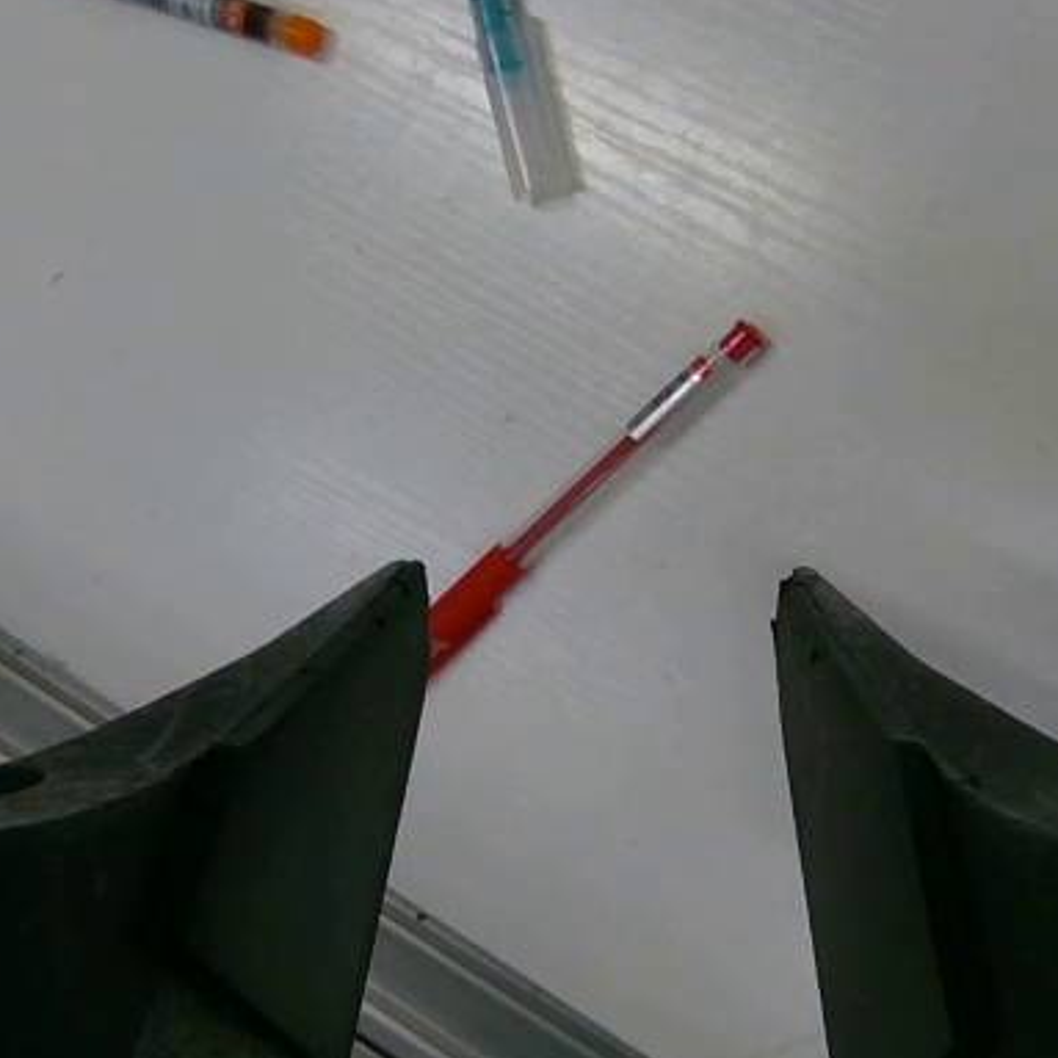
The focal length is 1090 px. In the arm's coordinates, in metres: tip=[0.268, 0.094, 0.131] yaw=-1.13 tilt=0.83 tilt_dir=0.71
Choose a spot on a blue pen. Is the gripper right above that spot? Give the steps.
Blue pen: at (520, 87)
Spot straight below the gripper: (758, 494)
Gap right in the picture ≈ -0.058 m
Gap up in the picture ≈ 0.098 m
Picture right, in the arm's axes = (cos(yaw), sin(yaw)) = (cos(-1.13), sin(-1.13)) = (0.427, -0.904)
Picture up, in the arm's axes = (-sin(yaw), cos(yaw)) = (0.904, 0.427)
Move = gap right × picture right + gap up × picture up = -0.058 × (0.427, -0.904) + 0.098 × (0.904, 0.427) = (0.064, 0.094) m
Target = tip + move = (0.268, 0.094) + (0.064, 0.094) = (0.332, 0.188) m
Distance to move = √(0.064² + 0.094²) = 0.114 m
Lined up (within 0.02 m)? 0.114 ≥ 0.02, so no
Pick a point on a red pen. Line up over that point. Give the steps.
Red pen: at (465, 609)
Spot straight below the gripper: (758, 494)
Gap right in the picture ≈ -0.074 m
Gap up in the picture ≈ -0.031 m
Picture right, in the arm's axes = (cos(yaw), sin(yaw)) = (cos(-1.13), sin(-1.13)) = (0.427, -0.904)
Picture up, in the arm's axes = (-sin(yaw), cos(yaw)) = (0.904, 0.427)
Move = gap right × picture right + gap up × picture up = -0.074 × (0.427, -0.904) + (-0.031) × (0.904, 0.427) = (-0.060, 0.054) m
Target = tip + move = (0.268, 0.094) + (-0.060, 0.054) = (0.208, 0.148) m
Distance to move = √((-0.060)² + 0.054²) = 0.081 m
Already lined up (within 0.02 m)? 0.081 ≥ 0.02, so no
